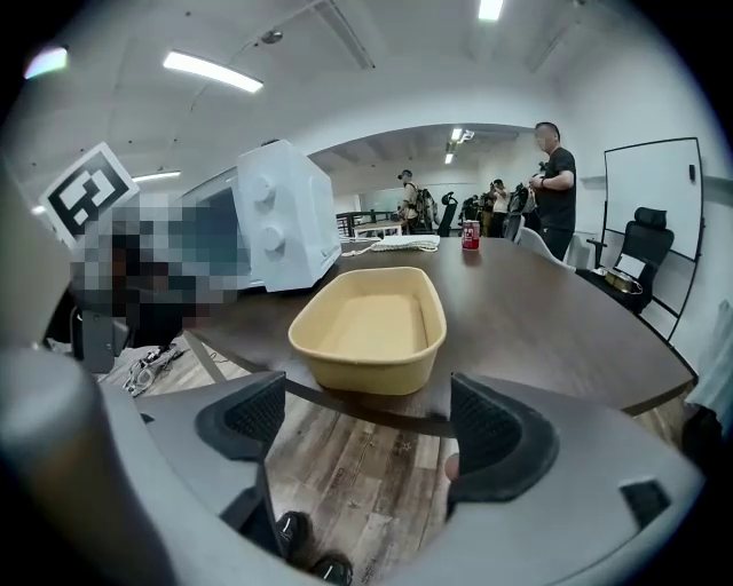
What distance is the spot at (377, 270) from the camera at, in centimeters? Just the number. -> 23.7
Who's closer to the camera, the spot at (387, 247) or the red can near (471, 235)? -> red can near (471, 235)
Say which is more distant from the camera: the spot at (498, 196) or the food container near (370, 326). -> spot at (498, 196)
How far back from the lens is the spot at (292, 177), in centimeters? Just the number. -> 21.8
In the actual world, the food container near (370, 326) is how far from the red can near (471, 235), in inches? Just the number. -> 19.0
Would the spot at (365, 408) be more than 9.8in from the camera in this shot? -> No
